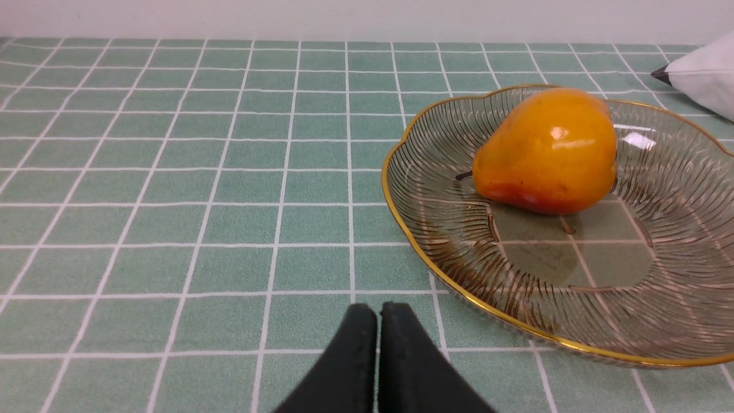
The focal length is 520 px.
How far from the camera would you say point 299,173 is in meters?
0.382

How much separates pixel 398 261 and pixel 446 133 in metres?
0.122

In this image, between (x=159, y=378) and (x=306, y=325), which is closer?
(x=159, y=378)

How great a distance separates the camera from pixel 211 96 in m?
0.461

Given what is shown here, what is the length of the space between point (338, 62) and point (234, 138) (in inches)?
6.46

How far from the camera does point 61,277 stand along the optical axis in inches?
11.71

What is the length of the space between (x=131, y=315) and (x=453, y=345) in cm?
17.3

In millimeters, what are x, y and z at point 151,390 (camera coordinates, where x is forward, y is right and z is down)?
(247, -103, 84)

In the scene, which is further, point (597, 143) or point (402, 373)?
point (597, 143)

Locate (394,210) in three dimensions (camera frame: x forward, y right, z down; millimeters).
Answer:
(300, 15, -2)

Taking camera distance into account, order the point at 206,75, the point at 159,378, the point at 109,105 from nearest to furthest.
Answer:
the point at 159,378 → the point at 109,105 → the point at 206,75

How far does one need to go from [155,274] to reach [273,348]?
89 mm

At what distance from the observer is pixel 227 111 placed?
44.4 centimetres

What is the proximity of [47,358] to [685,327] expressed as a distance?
329mm

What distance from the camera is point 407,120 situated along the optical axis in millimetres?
446

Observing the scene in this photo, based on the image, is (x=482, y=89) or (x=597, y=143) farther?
(x=482, y=89)

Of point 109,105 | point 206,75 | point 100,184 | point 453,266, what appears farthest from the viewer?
point 206,75

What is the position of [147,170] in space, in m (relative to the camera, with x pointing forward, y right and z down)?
(0.376, -0.161, -0.031)

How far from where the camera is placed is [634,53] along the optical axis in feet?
1.867

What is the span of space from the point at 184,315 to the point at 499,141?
0.219m

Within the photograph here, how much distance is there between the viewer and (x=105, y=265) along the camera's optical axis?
30.5 cm

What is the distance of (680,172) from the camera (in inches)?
14.45

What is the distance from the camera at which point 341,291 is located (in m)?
0.298
